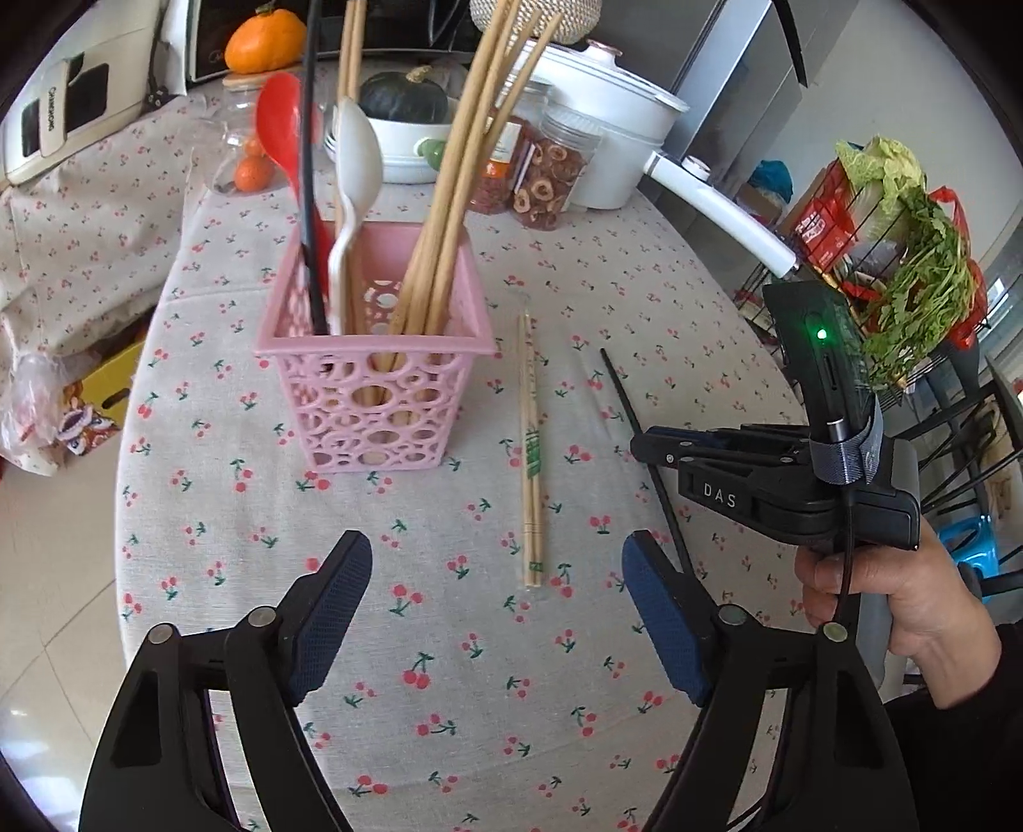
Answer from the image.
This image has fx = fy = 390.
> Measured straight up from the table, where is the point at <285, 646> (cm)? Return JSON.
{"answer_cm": 10.6}
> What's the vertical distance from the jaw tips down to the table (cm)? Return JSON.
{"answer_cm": 6.3}
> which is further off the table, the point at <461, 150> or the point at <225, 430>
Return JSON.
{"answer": "point at <461, 150>"}
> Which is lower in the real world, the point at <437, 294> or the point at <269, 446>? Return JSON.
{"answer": "point at <269, 446>"}
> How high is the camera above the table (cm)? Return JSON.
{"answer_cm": 18.9}
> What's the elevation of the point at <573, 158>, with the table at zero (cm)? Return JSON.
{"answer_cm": 8.7}
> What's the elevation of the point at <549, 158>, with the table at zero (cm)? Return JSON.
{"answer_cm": 7.9}
